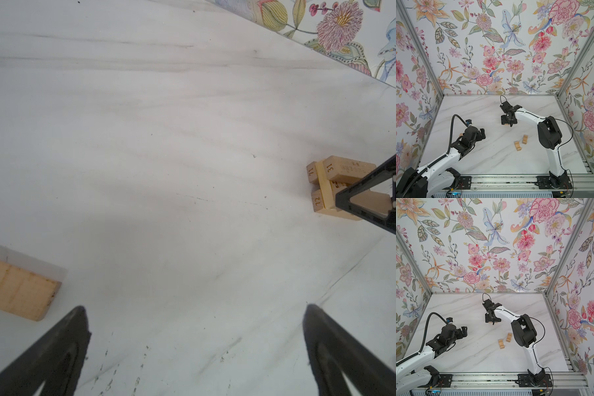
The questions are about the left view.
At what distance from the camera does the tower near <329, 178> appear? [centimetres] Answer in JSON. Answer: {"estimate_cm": 26.9}
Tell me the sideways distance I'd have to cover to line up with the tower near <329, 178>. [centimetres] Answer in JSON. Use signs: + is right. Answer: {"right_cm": 16.3}
